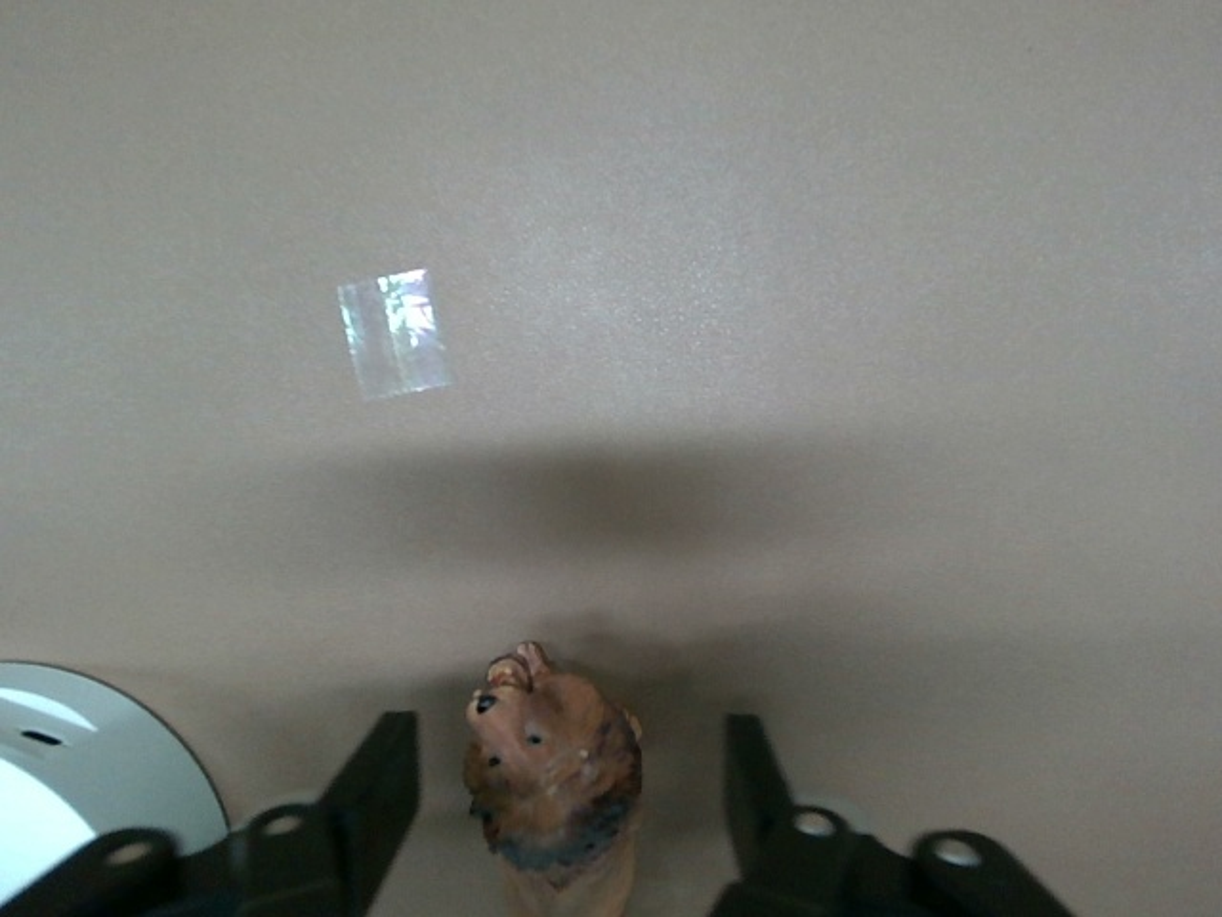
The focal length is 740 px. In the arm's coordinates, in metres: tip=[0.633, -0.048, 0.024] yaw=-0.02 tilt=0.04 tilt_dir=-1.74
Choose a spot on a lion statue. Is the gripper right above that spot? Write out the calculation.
Lion statue: at (552, 767)
Where the gripper would land: (570, 746)
Error right in the picture ≈ 0.000 m
Error up in the picture ≈ 0.014 m (measured parallel to the ground, though from here the point appears below the landing spot)
Picture right, in the arm's axes = (cos(yaw), sin(yaw)) = (cos(-0.02), sin(-0.02)) = (1.000, -0.020)
Picture up, in the arm's axes = (-sin(yaw), cos(yaw)) = (0.020, 1.000)
Move = error right × picture right + error up × picture up = 0.000 × (1.000, -0.020) + 0.014 × (0.020, 1.000) = (0.000, 0.014) m
New position = tip + move = (0.633, -0.048) + (0.000, 0.014) = (0.633, -0.034) m
Length of the move = √(0.000² + 0.014²) = 0.014 m
Lined up (within 0.02 m)? 0.014 < 0.02, so yes
